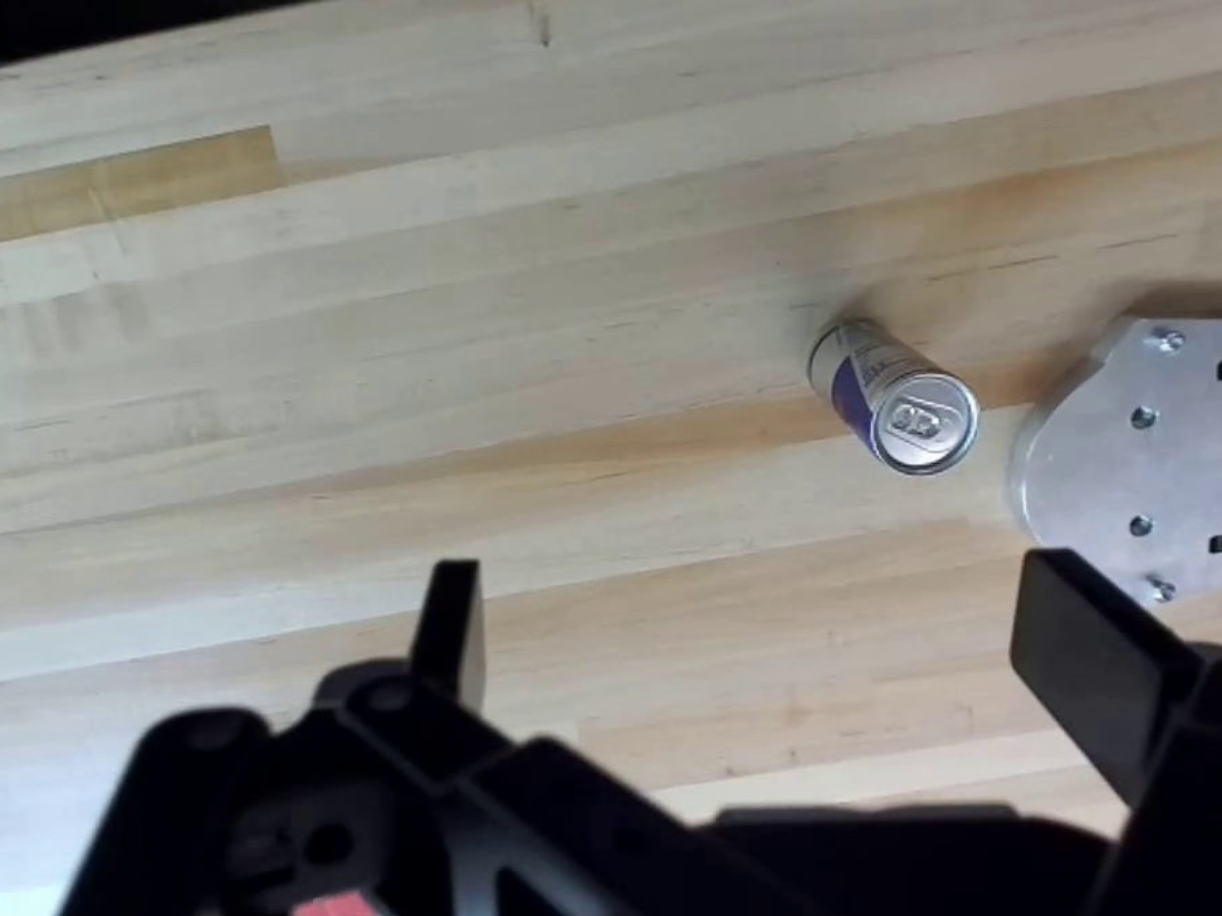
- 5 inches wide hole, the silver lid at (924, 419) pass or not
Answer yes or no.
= yes
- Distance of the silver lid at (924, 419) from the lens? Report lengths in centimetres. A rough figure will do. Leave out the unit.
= 47
